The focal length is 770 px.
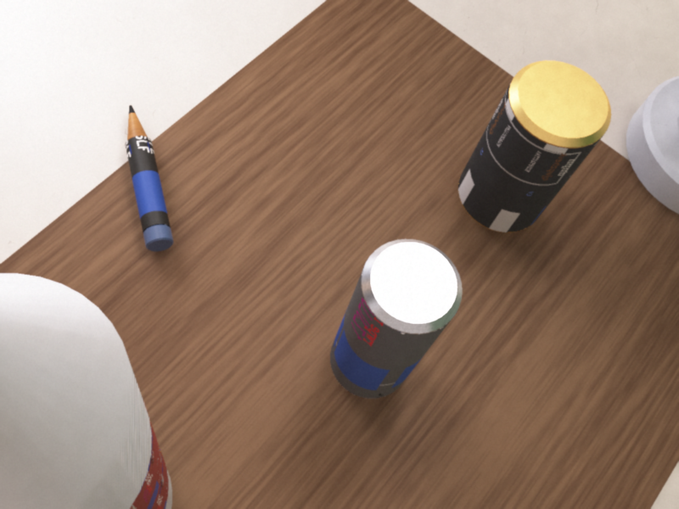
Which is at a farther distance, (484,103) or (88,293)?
(484,103)

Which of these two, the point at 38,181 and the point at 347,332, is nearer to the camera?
the point at 347,332

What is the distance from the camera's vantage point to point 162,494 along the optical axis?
0.388 meters

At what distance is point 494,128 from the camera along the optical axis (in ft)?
1.635

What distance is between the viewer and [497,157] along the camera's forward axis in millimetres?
502

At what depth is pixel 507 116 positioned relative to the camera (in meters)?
0.477

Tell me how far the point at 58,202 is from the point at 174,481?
20.9 cm

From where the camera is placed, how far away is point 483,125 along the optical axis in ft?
1.997

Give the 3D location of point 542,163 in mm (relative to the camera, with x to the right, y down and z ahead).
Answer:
(127, -57, 480)

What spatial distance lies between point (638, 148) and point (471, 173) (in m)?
0.151

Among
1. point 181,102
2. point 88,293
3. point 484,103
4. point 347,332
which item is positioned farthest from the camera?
point 484,103

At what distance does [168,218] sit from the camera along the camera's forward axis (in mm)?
524

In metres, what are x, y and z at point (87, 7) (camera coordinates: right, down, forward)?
(-0.199, -0.195, 0.605)

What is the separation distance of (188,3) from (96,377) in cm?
45.9

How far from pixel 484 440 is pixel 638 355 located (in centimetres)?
13.4

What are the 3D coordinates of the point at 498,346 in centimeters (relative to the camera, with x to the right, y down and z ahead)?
(11.0, 6.4, 52.9)

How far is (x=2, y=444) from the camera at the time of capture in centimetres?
20.5

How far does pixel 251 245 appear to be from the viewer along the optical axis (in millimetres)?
535

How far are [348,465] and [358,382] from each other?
54 mm

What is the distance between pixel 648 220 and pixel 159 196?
368 millimetres

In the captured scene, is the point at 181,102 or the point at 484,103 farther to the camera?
the point at 484,103

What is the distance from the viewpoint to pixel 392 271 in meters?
0.392

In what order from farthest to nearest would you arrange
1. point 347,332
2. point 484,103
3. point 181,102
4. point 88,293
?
point 484,103
point 181,102
point 88,293
point 347,332
